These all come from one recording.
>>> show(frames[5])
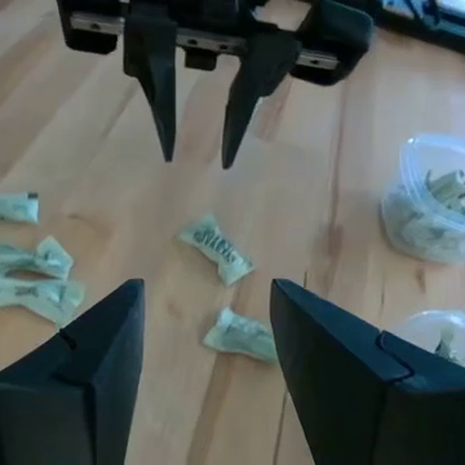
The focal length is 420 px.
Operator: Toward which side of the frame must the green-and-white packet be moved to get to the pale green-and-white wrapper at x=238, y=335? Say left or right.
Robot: Right
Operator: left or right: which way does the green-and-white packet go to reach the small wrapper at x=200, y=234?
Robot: Right
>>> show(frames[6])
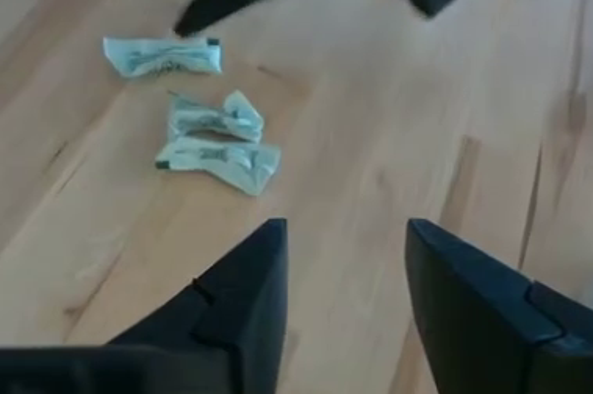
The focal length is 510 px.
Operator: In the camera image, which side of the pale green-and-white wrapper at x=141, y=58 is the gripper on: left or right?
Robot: Right
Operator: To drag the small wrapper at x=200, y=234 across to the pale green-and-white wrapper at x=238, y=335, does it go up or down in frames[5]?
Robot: Down
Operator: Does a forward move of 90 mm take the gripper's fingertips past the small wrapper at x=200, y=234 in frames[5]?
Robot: No
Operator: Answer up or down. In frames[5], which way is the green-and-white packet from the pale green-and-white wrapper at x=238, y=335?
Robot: Up
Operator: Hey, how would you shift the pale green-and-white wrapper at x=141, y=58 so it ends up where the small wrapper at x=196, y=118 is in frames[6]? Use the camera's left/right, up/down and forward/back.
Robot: Right: 33 mm / down: 33 mm / back: 16 mm
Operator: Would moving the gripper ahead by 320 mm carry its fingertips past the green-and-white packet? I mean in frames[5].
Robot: Yes
